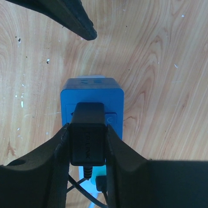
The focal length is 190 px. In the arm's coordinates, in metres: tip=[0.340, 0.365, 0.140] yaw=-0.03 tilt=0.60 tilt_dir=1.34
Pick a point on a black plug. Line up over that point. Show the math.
Black plug: pixel (86, 136)
Where the gripper would land: (88, 127)
Gap right in the picture ≈ -0.003 m
Gap up in the picture ≈ 0.006 m (measured parallel to the ground, though from here the point appears below the landing spot)
Picture right, in the arm's axes = (cos(yaw), sin(yaw)) = (cos(-0.03), sin(-0.03)) = (1.000, -0.030)
Picture up, in the arm's axes = (-sin(yaw), cos(yaw)) = (0.030, 1.000)
Move = gap right × picture right + gap up × picture up = -0.003 × (1.000, -0.030) + 0.006 × (0.030, 1.000) = (-0.003, 0.006) m
Target = tip + move = (0.340, 0.365) + (-0.003, 0.006) = (0.337, 0.371) m
Length of the move = √((-0.003)² + 0.006²) = 0.007 m
Lined up before the move (within 0.02 m)? 0.007 < 0.02, so yes
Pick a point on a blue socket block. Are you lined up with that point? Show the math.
Blue socket block: pixel (92, 97)
Where the gripper would land: (88, 127)
Gap right in the picture ≈ 0.005 m
Gap up in the picture ≈ 0.019 m
Picture right, in the arm's axes = (cos(yaw), sin(yaw)) = (cos(-0.03), sin(-0.03)) = (1.000, -0.030)
Picture up, in the arm's axes = (-sin(yaw), cos(yaw)) = (0.030, 1.000)
Move = gap right × picture right + gap up × picture up = 0.005 × (1.000, -0.030) + 0.019 × (0.030, 1.000) = (0.006, 0.019) m
Target = tip + move = (0.340, 0.365) + (0.006, 0.019) = (0.346, 0.384) m
Length of the move = √(0.006² + 0.019²) = 0.01992 m
Lined up (within 0.02 m)? 0.01992 < 0.02, so yes
